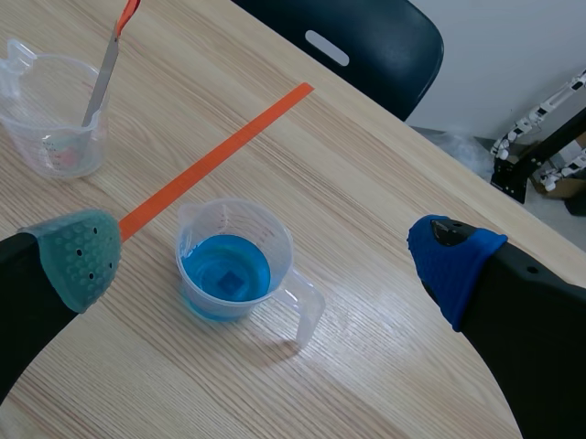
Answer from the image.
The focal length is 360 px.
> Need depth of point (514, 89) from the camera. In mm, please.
1493 mm
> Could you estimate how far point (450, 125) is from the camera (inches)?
66.0 in
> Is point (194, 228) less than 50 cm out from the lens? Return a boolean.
True
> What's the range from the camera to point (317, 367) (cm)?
34.2 cm
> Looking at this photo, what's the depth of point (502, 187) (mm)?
1722 mm
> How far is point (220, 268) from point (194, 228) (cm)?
6.1 cm
